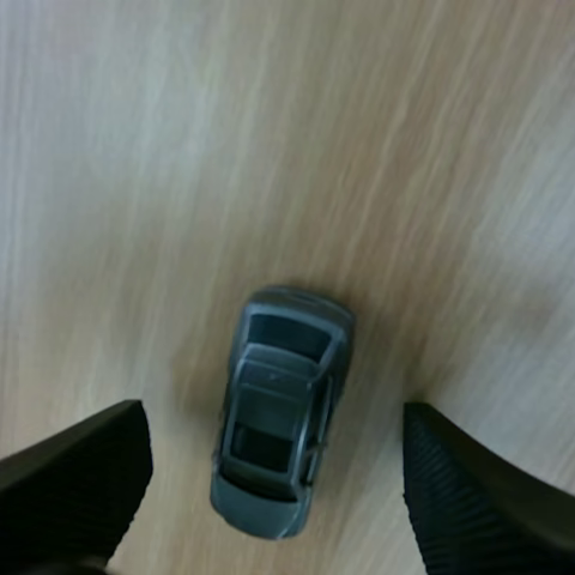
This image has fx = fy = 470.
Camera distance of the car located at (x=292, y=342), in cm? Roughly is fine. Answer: 10 centimeters
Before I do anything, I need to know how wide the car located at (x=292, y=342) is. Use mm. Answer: 24 millimeters
